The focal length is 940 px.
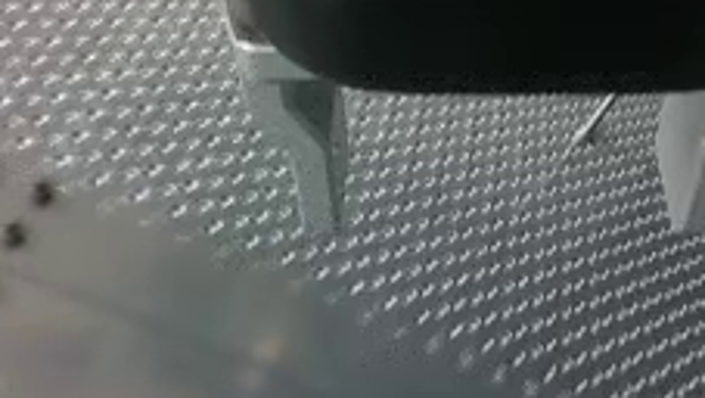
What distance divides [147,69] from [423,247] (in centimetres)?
18.8

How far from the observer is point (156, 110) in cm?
53.1

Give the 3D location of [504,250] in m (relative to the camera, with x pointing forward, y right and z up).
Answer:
(0.574, 0.093, -0.032)

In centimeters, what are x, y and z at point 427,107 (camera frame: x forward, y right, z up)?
(64.2, 5.1, 6.3)

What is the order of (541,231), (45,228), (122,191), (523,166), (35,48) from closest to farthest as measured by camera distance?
(45,228) < (122,191) < (35,48) < (541,231) < (523,166)

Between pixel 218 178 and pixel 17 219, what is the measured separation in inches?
4.29

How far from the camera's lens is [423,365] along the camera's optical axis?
48.4 centimetres

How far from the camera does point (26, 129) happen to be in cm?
48.2

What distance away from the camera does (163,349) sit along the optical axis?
1.402 ft

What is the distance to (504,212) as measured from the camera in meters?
0.601

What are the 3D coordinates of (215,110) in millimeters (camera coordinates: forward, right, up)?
(551, -78, 51)

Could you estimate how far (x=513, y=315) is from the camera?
0.537 meters

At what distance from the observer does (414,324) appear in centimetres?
50.0

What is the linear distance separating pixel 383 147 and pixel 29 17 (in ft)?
0.709

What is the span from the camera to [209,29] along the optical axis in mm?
601

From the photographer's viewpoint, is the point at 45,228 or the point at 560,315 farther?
the point at 560,315

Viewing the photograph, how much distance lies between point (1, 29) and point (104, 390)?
22.5 centimetres

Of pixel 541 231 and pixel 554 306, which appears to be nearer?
pixel 554 306

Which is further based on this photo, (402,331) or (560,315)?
(560,315)

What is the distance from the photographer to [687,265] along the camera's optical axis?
0.647m

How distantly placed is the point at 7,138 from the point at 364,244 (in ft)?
0.620

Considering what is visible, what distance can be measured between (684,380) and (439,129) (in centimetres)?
22.4

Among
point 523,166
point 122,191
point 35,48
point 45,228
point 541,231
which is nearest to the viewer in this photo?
point 45,228
